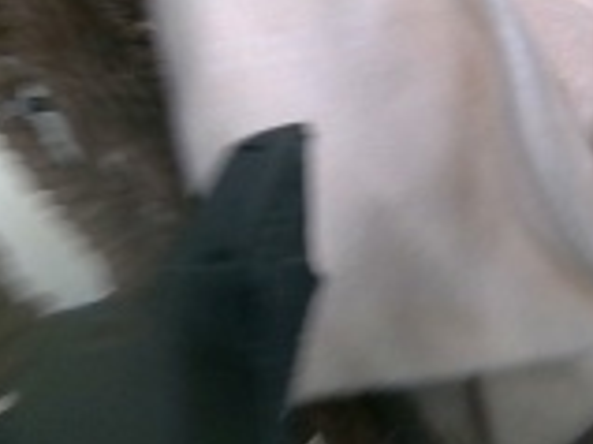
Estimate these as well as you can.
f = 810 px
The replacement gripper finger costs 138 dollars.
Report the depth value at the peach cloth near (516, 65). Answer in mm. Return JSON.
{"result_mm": 126}
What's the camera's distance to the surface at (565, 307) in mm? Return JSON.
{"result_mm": 150}
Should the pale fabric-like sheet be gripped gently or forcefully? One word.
Gently
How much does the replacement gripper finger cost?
138 dollars
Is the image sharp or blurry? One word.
Blurry
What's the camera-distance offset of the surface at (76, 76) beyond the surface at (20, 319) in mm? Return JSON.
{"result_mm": 35}
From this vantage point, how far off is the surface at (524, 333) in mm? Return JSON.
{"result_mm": 153}
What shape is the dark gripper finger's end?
Tapered, with an angled tip
